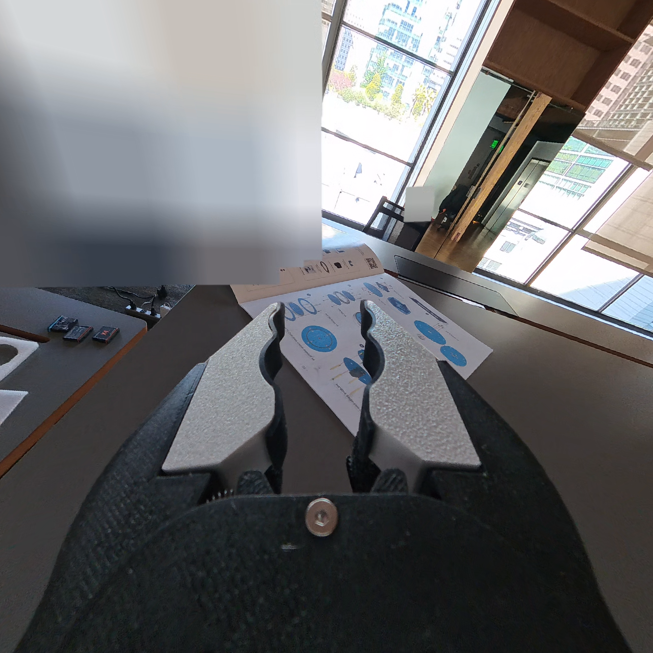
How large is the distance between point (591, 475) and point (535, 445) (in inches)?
2.16

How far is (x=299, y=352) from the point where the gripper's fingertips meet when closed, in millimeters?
123

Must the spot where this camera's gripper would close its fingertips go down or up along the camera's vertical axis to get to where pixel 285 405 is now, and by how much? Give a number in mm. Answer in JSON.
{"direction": "down", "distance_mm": 76}

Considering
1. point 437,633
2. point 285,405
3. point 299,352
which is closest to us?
point 437,633

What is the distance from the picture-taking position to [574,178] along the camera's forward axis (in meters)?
3.020

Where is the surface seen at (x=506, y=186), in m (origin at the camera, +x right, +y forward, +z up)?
(1.685, 2.559, 1.310)

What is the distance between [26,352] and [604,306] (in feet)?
18.684

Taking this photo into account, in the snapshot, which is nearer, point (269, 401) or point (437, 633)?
point (437, 633)

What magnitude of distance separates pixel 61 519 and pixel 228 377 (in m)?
0.131

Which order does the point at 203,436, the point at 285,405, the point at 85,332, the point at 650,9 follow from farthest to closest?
1. the point at 650,9
2. the point at 85,332
3. the point at 285,405
4. the point at 203,436

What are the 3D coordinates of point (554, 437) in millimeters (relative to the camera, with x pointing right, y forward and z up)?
(244, 293, -119)

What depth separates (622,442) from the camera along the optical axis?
12.78 inches

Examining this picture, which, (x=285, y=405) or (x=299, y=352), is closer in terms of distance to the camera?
(x=285, y=405)

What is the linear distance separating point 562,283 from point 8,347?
5.097 m

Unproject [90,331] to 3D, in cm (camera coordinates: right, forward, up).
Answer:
(-64.6, 75.0, -1.4)

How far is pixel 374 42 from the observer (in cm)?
254.6

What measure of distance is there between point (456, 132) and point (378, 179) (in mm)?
1035

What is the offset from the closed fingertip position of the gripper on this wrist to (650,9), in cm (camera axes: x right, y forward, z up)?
(227.7, 176.9, 221.0)

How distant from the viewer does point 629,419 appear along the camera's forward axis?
0.370 m

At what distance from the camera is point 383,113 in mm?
2868

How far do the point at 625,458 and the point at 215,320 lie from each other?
1.527ft

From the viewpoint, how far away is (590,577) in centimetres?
4.6

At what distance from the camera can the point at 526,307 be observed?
594 mm

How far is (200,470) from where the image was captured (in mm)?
62

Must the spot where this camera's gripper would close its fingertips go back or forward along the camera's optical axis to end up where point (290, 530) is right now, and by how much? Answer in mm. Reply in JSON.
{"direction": "back", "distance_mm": 105}

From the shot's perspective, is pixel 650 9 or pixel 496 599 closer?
pixel 496 599

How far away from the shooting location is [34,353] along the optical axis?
0.660 metres
